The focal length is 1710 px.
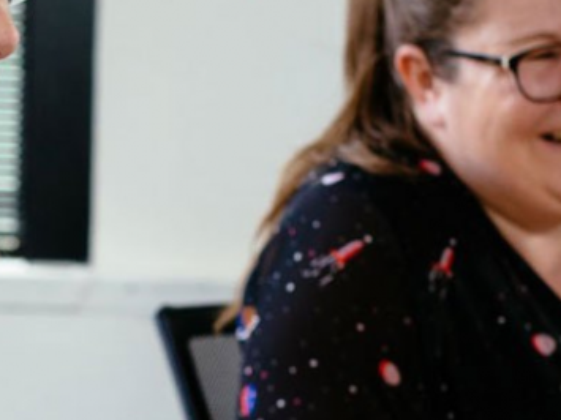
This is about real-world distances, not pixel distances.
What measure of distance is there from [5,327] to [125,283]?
0.70ft

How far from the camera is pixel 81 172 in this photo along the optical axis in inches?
116

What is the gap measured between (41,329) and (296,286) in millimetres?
1116

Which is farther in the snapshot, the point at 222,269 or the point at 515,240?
the point at 222,269

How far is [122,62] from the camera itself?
9.15 feet

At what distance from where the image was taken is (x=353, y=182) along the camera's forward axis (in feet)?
6.18

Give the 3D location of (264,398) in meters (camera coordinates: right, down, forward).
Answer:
(-0.02, 0.19, 1.74)

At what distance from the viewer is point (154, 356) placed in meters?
2.80

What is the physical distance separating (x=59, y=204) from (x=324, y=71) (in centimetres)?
53

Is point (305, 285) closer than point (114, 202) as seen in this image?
Yes

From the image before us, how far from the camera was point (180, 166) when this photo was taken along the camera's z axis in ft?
9.18

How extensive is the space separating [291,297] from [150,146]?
1070 mm

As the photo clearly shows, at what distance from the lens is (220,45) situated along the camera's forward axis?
278cm

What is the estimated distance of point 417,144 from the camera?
6.51 feet

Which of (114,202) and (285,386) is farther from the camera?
(114,202)

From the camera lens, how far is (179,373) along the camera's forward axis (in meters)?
1.89

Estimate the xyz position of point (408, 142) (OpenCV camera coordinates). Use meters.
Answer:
(0.15, -0.08, 1.98)

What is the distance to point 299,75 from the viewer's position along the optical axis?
2789mm

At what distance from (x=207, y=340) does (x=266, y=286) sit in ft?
0.45

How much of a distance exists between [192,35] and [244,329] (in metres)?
0.99

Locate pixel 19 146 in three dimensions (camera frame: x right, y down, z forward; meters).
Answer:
(-0.45, -0.11, 2.94)
